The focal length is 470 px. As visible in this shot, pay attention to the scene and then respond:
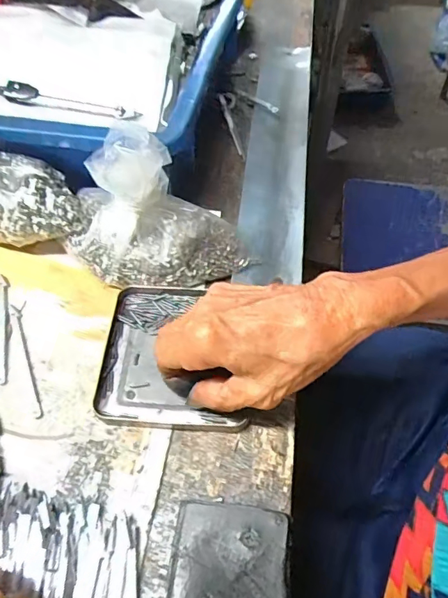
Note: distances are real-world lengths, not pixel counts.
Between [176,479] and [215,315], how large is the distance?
0.10 metres

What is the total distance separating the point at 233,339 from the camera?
0.23m

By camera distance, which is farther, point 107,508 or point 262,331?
point 107,508

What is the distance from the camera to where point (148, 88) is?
13.56 inches

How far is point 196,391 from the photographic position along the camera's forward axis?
273 millimetres

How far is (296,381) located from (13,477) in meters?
0.17

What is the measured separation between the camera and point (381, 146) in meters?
1.44

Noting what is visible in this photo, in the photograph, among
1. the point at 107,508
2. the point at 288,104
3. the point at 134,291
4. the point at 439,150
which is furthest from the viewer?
the point at 439,150

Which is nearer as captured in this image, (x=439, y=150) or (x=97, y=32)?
(x=97, y=32)

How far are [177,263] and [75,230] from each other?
0.08 m

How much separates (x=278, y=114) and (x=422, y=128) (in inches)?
48.94

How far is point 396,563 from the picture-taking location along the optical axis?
282 mm

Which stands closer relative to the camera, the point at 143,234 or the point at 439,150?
the point at 143,234

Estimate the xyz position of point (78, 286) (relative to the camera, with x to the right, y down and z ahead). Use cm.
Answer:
(-10.8, -0.9, 35.0)

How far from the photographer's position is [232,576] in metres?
0.23

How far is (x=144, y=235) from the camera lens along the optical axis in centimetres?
32.4

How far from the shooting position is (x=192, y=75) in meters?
0.38

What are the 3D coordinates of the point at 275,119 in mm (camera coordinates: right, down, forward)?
(49, -172, 451)

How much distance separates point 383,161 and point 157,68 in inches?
47.48

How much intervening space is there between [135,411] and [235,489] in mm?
77

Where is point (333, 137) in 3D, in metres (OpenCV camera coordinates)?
(0.341, -0.503, 1.471)

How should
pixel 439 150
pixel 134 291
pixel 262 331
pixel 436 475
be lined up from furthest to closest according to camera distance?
pixel 439 150 → pixel 134 291 → pixel 436 475 → pixel 262 331

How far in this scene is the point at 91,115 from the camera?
0.34 meters
